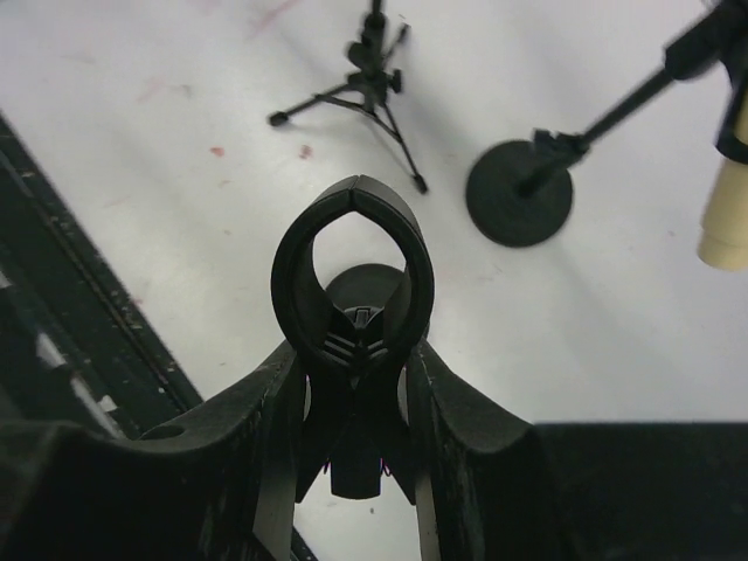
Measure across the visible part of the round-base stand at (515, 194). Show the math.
Real span ~ 11.2 cm
Opposite edges: (476, 164), (560, 229)
Apparent span = sqrt((560 - 476)**2 + (229 - 164)**2) = 106 px
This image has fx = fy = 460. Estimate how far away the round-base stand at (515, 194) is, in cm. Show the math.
Distance = focal length * real span / apparent span = 460 * 11.2 / 106 = 48.6 cm
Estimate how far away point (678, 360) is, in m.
0.495
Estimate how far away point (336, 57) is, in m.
0.493
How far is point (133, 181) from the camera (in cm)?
47.3
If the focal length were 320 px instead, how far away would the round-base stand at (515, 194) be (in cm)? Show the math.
Distance = focal length * real span / apparent span = 320 * 11.2 / 106 = 33.8 cm
